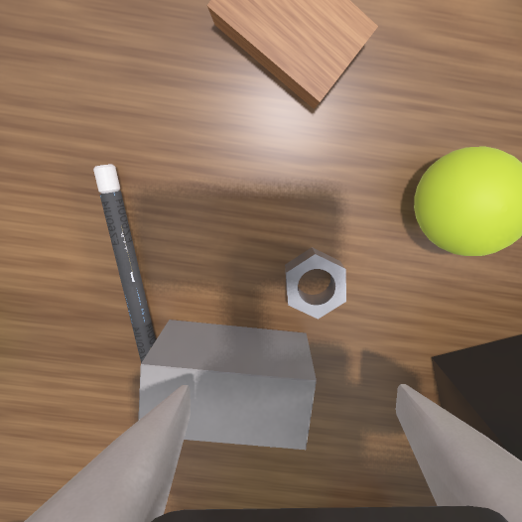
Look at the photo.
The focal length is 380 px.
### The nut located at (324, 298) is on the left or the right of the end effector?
Right

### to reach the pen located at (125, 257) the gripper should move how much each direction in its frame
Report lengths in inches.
2.8in left, 1.5in up and 1.8in forward

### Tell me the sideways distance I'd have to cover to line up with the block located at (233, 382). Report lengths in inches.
0.9in left

